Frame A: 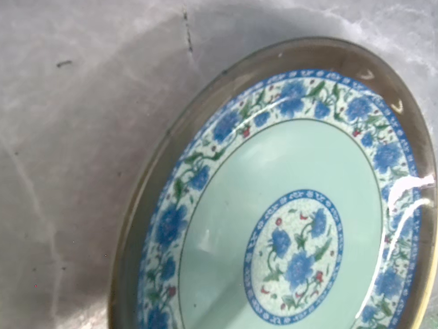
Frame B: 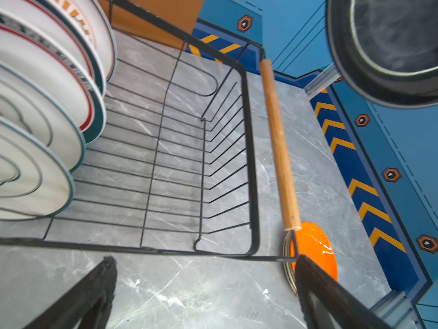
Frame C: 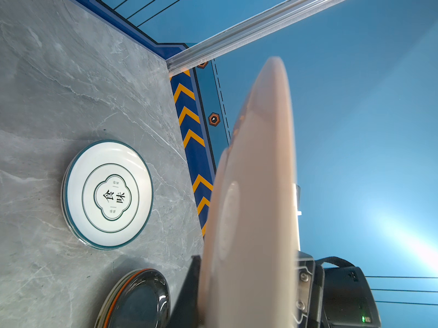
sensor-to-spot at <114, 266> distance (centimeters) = 33
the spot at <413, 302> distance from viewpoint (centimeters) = 54
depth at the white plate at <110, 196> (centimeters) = 33
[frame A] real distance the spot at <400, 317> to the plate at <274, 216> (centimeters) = 9
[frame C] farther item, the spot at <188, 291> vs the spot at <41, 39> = spot at <41, 39>
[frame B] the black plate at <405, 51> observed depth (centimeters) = 15
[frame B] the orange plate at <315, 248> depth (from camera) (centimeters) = 45
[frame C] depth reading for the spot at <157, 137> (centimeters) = 50
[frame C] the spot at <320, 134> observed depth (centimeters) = 57
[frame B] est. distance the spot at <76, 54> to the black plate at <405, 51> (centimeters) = 33
